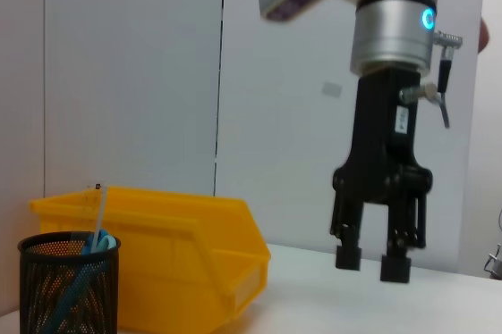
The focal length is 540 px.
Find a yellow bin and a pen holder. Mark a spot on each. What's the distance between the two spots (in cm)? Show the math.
Yellow bin: pixel (179, 257), depth ≈ 50.3 cm
Pen holder: pixel (68, 321), depth ≈ 43.5 cm
Offset in the image plane ≈ 9.2 cm
Depth offset = 50.3 − 43.5 = 6.8 cm
Total distance = √(offset in the image plane² + depth offset²) = √(9.2² + 6.8²) = 11.4 cm
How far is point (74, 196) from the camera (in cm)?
61.1
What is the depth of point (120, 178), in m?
0.730
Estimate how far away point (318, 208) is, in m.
0.900
